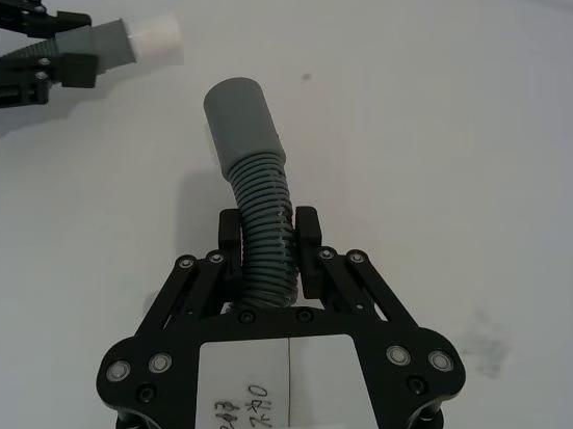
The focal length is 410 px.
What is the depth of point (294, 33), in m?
0.250
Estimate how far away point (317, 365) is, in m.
0.102
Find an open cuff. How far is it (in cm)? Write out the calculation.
Pixel: (241, 126)
Edge pixels: (211, 134), (271, 116)
Size in the image = √((271 - 211)² + (134 - 116)²) = 63 px
Physical size ≈ 2.8 cm
Distance = focal length × physical size / size in the image = 410 × 2.8 / 63 = 18.2 cm
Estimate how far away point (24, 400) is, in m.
0.163
